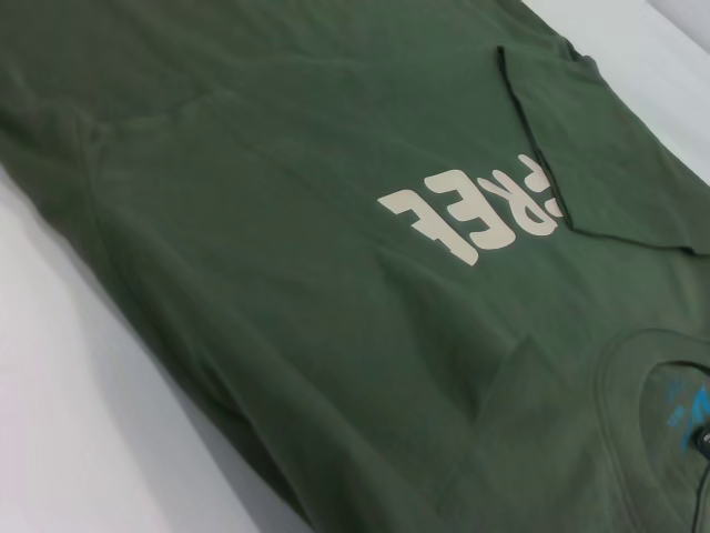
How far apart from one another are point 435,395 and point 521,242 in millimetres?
133

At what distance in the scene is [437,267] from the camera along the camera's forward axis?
0.310m

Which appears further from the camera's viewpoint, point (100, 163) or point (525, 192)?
point (525, 192)

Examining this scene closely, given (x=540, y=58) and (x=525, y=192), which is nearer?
(x=525, y=192)

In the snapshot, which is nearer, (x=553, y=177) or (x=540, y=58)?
(x=553, y=177)

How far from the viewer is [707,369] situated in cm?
36.1

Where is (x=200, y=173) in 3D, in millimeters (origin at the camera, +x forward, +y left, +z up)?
(290, 63, 42)

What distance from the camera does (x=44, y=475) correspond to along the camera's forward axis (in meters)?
0.193

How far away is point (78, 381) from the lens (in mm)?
214

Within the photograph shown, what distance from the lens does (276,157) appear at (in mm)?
320

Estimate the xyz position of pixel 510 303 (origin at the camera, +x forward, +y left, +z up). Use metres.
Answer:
(0.328, -0.079, -0.016)

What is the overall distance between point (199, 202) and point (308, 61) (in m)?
0.149

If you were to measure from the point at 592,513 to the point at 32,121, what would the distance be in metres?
0.261

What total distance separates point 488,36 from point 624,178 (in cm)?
15.4

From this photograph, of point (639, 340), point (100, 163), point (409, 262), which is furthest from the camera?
point (639, 340)

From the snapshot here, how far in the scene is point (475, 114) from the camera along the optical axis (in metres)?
0.434

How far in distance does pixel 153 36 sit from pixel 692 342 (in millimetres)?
327

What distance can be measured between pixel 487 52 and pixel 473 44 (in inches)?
0.48

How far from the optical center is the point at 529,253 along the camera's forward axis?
0.362m

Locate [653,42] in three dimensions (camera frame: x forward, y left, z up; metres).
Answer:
(0.713, -0.319, 0.238)

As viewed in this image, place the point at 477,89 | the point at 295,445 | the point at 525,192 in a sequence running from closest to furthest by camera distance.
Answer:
the point at 295,445, the point at 525,192, the point at 477,89

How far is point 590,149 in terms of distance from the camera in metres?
0.468

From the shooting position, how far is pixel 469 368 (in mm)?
273
